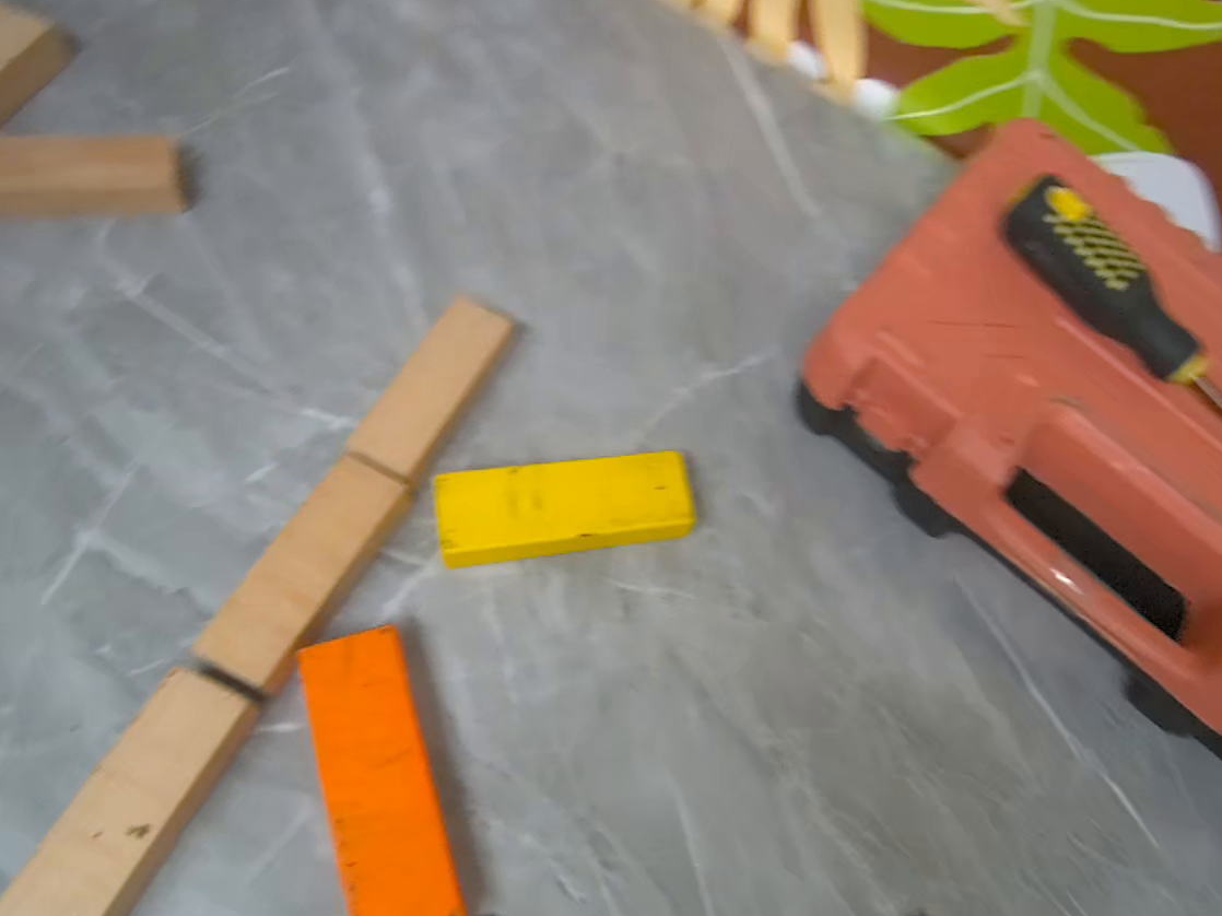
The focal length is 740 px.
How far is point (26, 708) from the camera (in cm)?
21.8
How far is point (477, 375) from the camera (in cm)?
28.0
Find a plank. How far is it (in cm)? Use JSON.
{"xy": [69, 901], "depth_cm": 19.2}
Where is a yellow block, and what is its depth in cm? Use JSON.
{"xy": [550, 508], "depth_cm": 26.6}
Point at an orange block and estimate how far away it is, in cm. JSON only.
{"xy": [389, 841], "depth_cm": 21.5}
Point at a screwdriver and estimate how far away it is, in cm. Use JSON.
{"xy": [1067, 245], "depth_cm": 28.5}
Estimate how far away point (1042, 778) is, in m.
0.285
